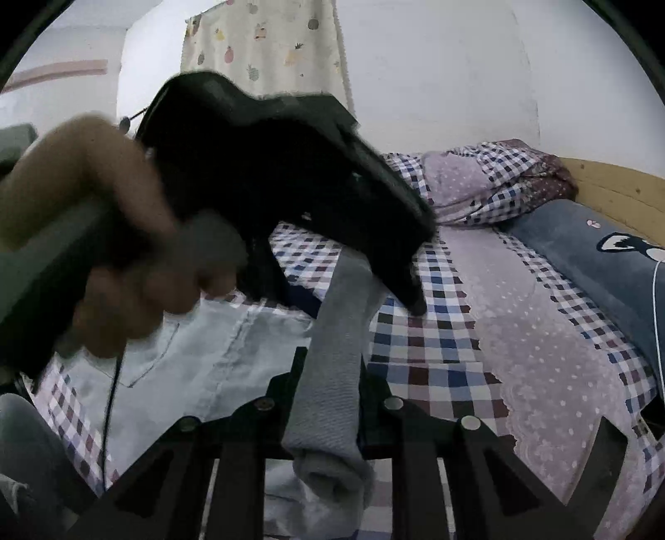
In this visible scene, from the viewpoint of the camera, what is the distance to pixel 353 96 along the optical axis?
3.521 ft

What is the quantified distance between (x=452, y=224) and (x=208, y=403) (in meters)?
0.897

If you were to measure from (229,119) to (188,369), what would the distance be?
0.292 metres

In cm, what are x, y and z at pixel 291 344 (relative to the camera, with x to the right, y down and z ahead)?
(-4.8, 7.3, 33.0)

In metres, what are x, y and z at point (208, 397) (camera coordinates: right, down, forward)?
(-0.134, 0.122, 0.248)

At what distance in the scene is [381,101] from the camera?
41.27 inches

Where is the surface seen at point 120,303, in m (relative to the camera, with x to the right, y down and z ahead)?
(-0.065, 0.005, 0.061)

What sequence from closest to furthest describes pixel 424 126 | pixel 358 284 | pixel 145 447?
1. pixel 358 284
2. pixel 145 447
3. pixel 424 126

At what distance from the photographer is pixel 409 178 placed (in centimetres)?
81.0

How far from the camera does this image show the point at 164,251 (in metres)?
0.072

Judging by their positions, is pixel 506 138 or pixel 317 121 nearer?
pixel 317 121

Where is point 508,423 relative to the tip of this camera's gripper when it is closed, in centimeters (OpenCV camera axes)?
(18.9, 10.6, 6.4)

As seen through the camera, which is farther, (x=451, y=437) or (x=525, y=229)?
(x=525, y=229)

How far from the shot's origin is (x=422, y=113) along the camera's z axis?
3.351ft

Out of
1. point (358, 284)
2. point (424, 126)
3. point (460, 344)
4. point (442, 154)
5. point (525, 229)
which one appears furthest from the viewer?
point (424, 126)

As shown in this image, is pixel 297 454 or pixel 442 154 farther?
pixel 442 154

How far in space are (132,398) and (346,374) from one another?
29.8 centimetres

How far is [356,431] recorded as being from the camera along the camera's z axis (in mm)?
72

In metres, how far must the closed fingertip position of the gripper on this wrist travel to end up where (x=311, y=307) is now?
0.064

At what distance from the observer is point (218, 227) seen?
8.9cm

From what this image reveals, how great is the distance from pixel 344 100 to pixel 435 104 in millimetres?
478

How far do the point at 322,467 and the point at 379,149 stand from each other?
1386 millimetres

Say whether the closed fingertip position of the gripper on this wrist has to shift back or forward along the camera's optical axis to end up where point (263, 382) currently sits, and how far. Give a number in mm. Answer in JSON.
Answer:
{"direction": "forward", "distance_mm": 140}

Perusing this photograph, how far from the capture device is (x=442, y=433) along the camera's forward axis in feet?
0.219

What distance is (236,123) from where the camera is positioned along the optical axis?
0.215 feet

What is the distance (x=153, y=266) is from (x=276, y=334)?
28.6 centimetres

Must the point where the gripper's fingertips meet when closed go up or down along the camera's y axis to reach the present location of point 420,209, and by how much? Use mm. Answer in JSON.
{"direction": "up", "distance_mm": 72}
